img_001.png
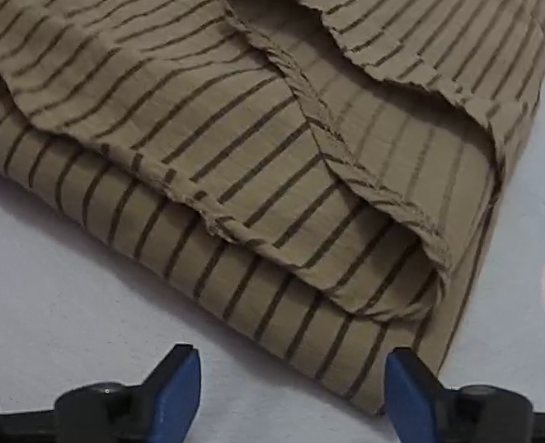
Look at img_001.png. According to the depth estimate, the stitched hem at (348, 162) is 21.6 centimeters from the camera.
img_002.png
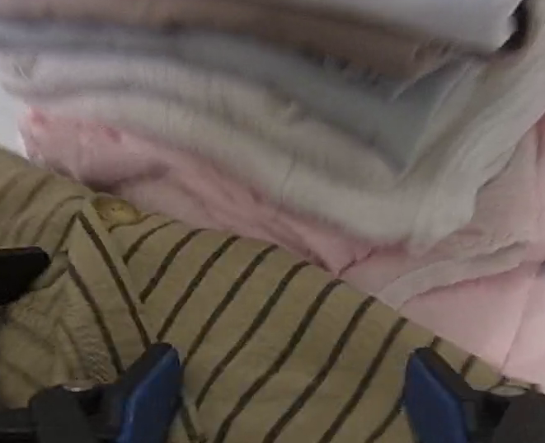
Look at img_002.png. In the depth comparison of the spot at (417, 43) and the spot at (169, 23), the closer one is the spot at (417, 43).
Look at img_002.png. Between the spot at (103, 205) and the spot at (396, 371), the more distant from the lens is the spot at (103, 205).
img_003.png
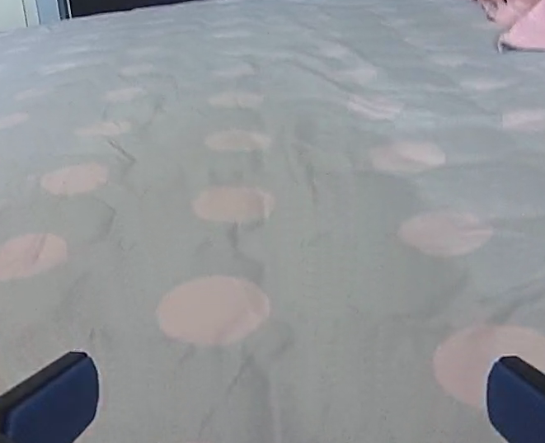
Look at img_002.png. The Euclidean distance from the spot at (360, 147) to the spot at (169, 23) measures 7.1 centimeters.
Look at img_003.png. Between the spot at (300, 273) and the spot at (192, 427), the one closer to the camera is the spot at (192, 427).
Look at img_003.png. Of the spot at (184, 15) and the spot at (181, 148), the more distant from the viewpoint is the spot at (184, 15).
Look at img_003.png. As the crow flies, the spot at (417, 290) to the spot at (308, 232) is 10.8 centimeters.
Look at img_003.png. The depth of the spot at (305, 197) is 51.8 centimeters.
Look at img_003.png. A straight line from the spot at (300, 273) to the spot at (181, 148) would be 27.1 centimeters long.
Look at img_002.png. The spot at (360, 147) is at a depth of 19.0 centimeters.
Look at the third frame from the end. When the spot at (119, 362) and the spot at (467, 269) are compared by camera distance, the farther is the spot at (467, 269).
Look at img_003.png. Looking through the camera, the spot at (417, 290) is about 39.0 centimeters away.
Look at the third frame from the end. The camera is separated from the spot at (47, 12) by 22.9 centimeters.
